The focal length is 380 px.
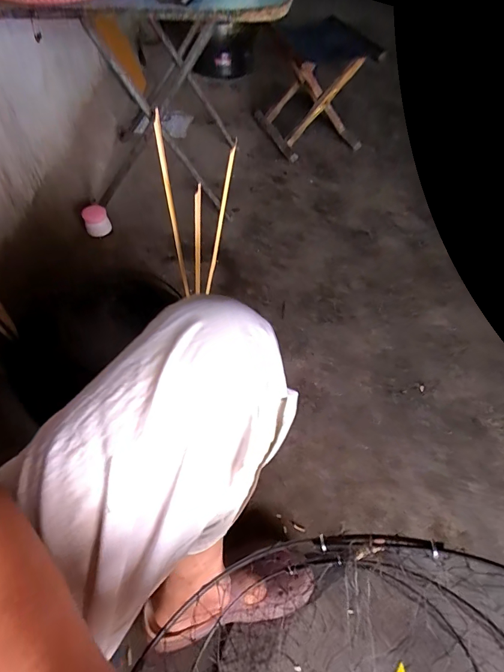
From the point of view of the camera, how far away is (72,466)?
11.22 inches

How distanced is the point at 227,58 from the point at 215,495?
1797 mm

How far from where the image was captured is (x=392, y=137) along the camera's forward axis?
1364 mm

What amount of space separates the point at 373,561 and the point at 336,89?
4.184 ft

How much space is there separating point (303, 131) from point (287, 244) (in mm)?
476

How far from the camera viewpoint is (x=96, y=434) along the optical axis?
28.5 centimetres

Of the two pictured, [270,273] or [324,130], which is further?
[324,130]

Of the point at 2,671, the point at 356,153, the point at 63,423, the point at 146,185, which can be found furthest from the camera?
the point at 356,153

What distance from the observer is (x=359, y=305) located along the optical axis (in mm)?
896

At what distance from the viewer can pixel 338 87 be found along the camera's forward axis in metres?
1.190

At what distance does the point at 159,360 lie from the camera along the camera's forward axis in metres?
0.290

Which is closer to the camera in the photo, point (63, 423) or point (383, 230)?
point (63, 423)

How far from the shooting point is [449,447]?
71.0 cm

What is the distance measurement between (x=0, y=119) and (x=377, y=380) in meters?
0.954

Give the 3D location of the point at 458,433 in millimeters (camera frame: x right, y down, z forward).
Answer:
(393, 185, 724)

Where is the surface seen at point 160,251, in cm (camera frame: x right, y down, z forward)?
(-23.2, -21.4, 96.7)

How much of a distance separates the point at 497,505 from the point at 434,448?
0.131m

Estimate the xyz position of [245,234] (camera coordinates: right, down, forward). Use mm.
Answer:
(-17, -276, 1042)

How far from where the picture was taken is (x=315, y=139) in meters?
1.292

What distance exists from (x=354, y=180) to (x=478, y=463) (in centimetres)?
88.7

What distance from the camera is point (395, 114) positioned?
4.522 feet

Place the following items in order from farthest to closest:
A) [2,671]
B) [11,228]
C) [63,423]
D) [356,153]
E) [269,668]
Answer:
1. [356,153]
2. [11,228]
3. [269,668]
4. [63,423]
5. [2,671]

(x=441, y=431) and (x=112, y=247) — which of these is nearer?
(x=441, y=431)
